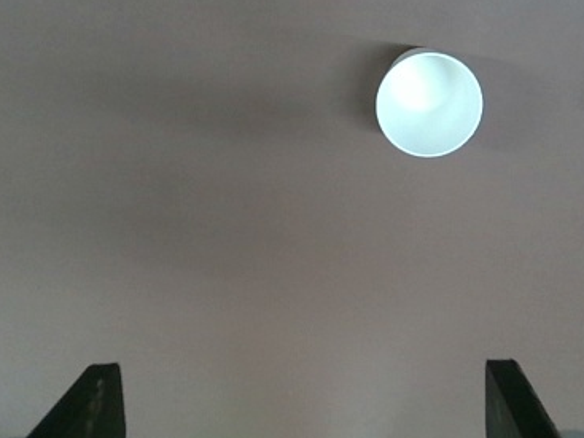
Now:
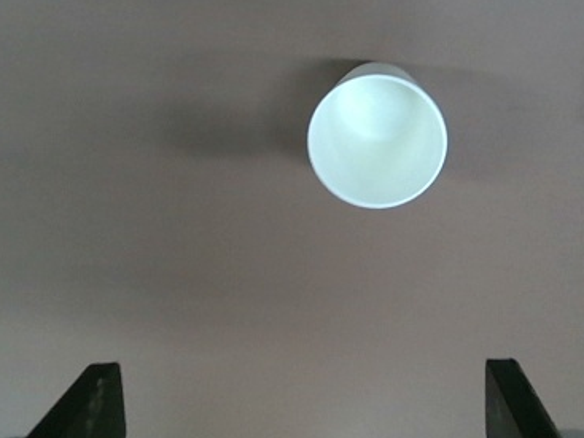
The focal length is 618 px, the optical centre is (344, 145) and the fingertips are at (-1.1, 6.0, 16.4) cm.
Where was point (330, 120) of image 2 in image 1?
[393, 84]
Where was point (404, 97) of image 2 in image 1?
[449, 74]
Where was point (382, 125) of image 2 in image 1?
[432, 92]
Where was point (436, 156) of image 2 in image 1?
[472, 120]
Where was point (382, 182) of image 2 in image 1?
[429, 136]
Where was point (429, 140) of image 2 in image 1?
[468, 106]
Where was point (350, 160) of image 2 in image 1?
[404, 116]
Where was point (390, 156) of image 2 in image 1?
[435, 116]
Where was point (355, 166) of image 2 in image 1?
[408, 122]
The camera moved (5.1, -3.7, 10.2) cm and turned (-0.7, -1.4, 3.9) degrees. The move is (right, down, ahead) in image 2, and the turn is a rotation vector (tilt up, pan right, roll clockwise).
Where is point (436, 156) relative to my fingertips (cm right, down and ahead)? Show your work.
Same point in image 1: (472, 120)
Lens distortion: small
With the camera's turn undone = (472, 120) rotated by (0.7, 1.4, -3.9) degrees = (486, 103)
Shift in y = 103 - 156 = -53 px
Pixels from centre = 103 - 145 = -42 px
Depth = (focal length * move down - pixels from centre * move ahead) / shift = (618 * (-3.7) - (-42) * 10.2) / (-53) = (-2286.6 - (-428.4)) / (-53) = -1858.2 / (-53) = 35.1 cm
Right of the camera = (x - centre x) * depth / focal length = (436 - 344) * 35.1 / 618 = 5.2 cm
Down from the camera = (y - centre y) * depth / focal length = (156 - 145) * 35.1 / 618 = 0.6 cm
From the fingertips = (right, down, depth) - fingertips = (5.2, 0.6, 35.1) - (-1.1, 6.0, 16.4) = (6.3, -5.4, 18.7) cm
Between the fingers? no
